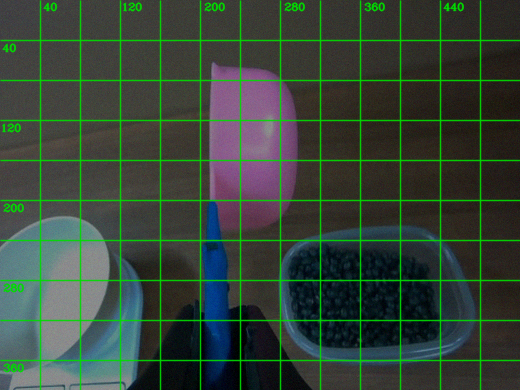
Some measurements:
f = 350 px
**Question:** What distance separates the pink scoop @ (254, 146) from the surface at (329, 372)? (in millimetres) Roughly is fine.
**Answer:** 310 mm.

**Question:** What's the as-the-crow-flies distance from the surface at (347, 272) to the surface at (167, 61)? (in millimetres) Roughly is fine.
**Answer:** 390 mm.

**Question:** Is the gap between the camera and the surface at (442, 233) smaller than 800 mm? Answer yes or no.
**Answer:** Yes.

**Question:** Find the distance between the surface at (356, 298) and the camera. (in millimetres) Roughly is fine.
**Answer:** 350 mm.

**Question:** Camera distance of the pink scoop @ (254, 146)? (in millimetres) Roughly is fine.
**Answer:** 136 mm.

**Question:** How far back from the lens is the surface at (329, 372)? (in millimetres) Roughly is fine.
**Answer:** 364 mm.

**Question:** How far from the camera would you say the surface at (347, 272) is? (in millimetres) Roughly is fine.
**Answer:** 354 mm.

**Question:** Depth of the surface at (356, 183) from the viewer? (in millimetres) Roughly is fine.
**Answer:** 475 mm.

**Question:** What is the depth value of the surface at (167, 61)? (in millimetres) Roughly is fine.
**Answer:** 514 mm.

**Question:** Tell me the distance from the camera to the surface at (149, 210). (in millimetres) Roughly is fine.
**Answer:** 500 mm.

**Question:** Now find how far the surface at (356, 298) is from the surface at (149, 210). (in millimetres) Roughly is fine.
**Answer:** 306 mm.

